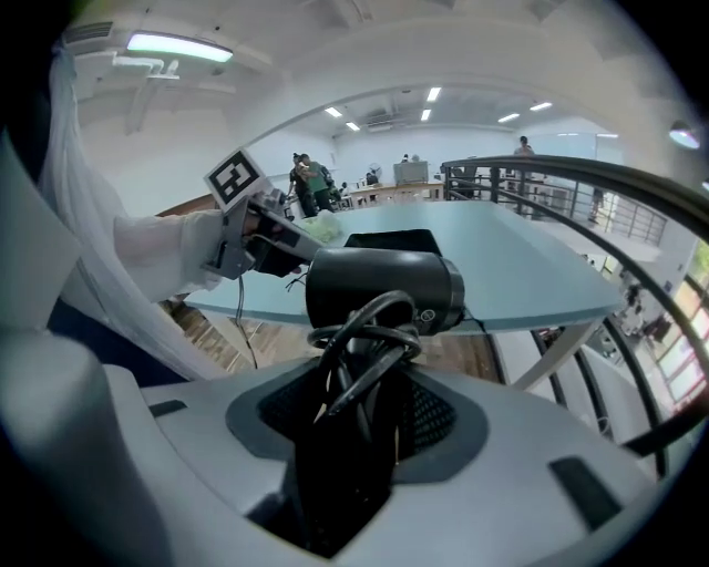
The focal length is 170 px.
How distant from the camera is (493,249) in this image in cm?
32.3

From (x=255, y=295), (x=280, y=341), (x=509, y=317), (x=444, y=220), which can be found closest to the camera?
(x=509, y=317)

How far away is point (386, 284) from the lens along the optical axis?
4.81 inches

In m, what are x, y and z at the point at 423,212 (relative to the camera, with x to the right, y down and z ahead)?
(0.281, -0.293, 0.653)

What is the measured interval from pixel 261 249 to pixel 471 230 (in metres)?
0.522

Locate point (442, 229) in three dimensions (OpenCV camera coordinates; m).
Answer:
(0.254, -0.154, 0.457)

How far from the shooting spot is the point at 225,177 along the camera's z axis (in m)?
0.144

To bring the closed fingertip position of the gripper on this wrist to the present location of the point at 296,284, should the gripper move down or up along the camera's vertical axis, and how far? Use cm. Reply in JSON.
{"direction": "up", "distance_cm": 4.7}

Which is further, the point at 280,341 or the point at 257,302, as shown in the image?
the point at 280,341

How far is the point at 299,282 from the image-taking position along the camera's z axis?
0.353 meters

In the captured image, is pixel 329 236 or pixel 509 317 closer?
pixel 509 317

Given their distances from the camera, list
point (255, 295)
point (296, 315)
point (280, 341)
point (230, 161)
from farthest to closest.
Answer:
point (280, 341), point (255, 295), point (296, 315), point (230, 161)

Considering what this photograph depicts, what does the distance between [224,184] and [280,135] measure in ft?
16.983

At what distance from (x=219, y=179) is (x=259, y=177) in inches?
1.98

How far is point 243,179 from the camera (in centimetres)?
15.0

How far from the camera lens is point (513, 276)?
0.784 ft

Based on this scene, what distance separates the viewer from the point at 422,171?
5.631 ft

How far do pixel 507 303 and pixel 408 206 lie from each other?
27.78 inches

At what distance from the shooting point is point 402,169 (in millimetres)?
1761

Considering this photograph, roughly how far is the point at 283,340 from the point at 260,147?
411.8cm

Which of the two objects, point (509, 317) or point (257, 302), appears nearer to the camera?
point (509, 317)

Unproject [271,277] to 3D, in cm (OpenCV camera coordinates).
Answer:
(-22.0, -1.0, 40.3)

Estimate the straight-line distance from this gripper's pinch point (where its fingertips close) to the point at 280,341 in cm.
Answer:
135.2

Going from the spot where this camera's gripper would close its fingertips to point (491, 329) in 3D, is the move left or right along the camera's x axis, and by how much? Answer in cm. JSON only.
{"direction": "right", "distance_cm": 20.4}

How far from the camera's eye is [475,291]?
0.232 metres

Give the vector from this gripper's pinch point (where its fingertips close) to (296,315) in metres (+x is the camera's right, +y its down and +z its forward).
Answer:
(-0.100, 0.006, 0.173)

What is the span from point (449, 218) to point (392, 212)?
0.266m
